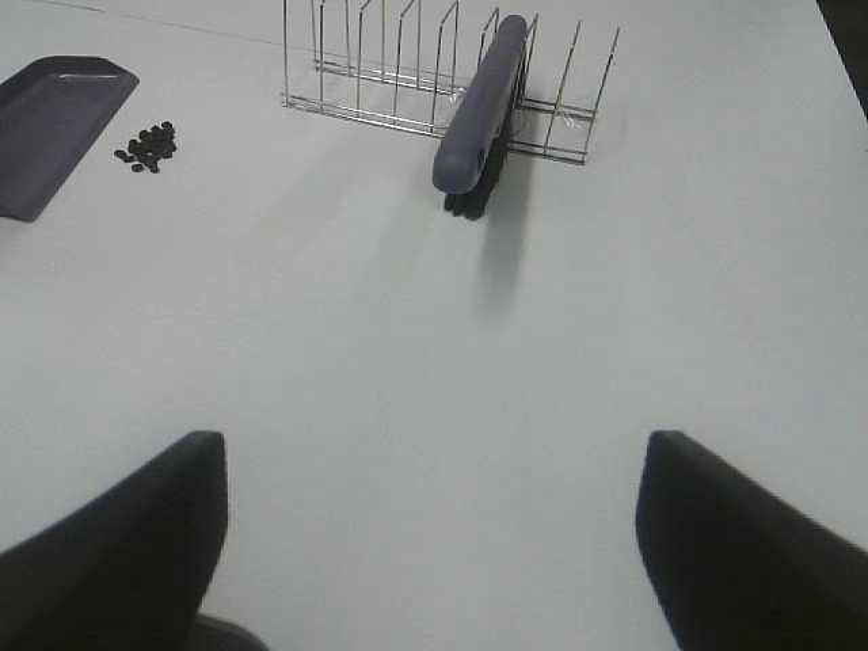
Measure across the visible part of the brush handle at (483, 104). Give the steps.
Real size: about 3.3 cm
Edges: (464, 96), (505, 113)
Size in the image = sqrt((505 - 464)^2 + (113 - 96)^2) = 44 px
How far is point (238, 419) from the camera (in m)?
0.418
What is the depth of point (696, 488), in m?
0.100
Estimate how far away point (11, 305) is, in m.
0.465
